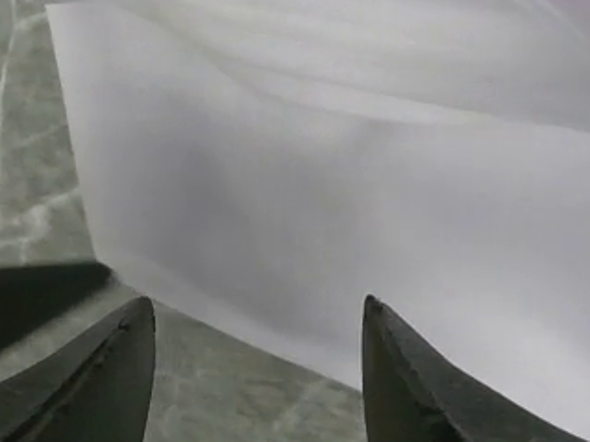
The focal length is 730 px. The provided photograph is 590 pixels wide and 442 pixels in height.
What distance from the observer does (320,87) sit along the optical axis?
0.221m

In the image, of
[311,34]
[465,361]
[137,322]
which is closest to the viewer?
[137,322]

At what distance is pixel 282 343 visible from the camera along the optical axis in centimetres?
30.3

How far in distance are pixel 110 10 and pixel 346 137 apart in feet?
0.326

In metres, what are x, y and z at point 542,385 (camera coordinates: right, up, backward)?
(0.085, -0.057, -0.250)

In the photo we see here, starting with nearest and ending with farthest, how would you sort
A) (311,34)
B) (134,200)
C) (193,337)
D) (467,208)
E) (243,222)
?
(311,34)
(467,208)
(243,222)
(134,200)
(193,337)

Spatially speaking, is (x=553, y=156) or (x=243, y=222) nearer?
(x=553, y=156)

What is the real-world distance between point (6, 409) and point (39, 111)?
0.795 feet

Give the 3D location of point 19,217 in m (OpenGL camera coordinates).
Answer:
(-0.135, 0.002, -0.352)

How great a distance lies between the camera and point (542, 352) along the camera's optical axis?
244 mm

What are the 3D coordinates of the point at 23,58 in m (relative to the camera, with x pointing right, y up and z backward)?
(-0.112, 0.067, -0.298)

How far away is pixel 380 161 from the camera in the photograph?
0.239 meters

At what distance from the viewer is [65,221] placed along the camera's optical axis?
0.335 metres

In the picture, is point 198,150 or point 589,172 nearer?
point 589,172

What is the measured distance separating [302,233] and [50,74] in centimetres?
12.3

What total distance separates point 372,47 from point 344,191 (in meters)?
0.066

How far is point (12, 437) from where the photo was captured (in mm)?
79

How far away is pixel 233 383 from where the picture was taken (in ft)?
1.088

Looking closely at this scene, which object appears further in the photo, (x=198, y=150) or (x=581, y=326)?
(x=198, y=150)

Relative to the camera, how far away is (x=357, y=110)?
223 mm

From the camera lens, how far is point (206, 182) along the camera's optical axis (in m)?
0.283

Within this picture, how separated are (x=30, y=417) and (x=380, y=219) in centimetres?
17.7

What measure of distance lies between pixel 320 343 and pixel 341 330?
13 mm
